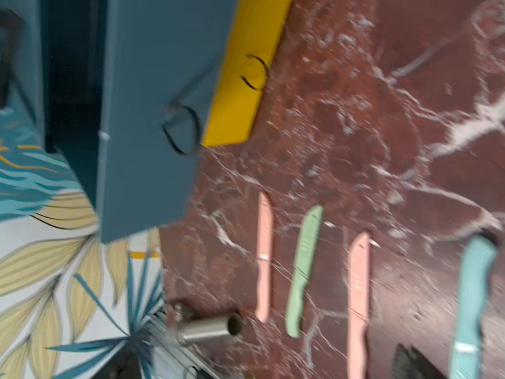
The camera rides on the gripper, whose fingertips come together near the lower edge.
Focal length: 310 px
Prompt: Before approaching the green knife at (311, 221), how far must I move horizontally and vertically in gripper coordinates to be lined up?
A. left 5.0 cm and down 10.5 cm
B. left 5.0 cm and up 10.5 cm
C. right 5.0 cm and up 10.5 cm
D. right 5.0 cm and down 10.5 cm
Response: D. right 5.0 cm and down 10.5 cm

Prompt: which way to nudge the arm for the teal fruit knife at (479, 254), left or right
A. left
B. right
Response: B. right

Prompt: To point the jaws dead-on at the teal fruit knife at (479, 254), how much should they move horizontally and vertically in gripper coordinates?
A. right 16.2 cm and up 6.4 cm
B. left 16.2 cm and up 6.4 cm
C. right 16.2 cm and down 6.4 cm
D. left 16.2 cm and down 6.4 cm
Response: C. right 16.2 cm and down 6.4 cm

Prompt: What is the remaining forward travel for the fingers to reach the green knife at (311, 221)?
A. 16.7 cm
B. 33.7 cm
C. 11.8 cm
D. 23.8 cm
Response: D. 23.8 cm

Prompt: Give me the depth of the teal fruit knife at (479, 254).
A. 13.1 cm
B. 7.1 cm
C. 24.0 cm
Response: C. 24.0 cm

